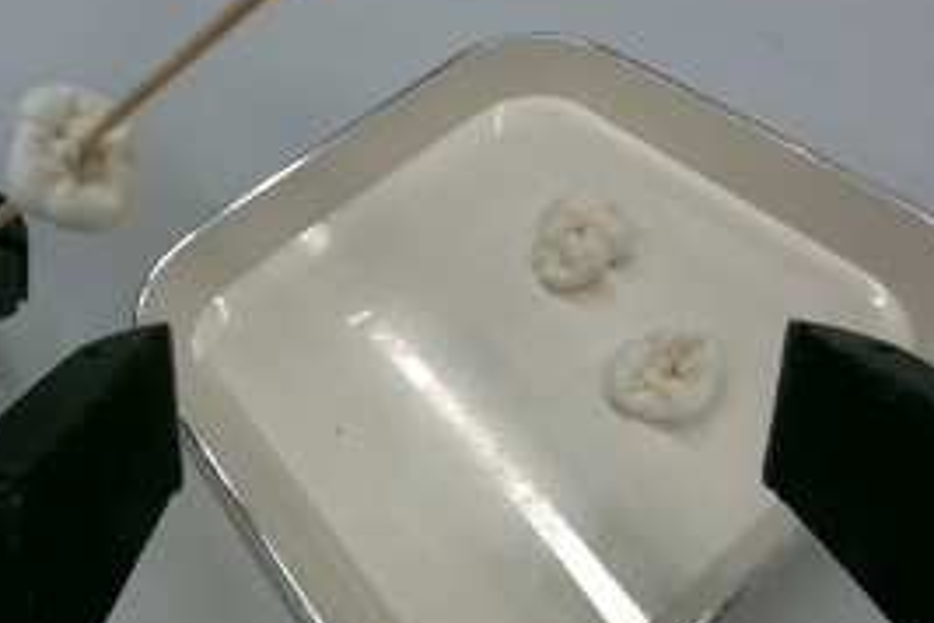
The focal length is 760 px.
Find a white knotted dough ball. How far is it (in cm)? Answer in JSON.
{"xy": [75, 197], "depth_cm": 12.6}
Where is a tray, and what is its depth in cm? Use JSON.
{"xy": [515, 540], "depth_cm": 15.3}
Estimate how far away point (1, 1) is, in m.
0.35
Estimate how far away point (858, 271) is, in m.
0.17
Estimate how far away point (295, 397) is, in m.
0.18
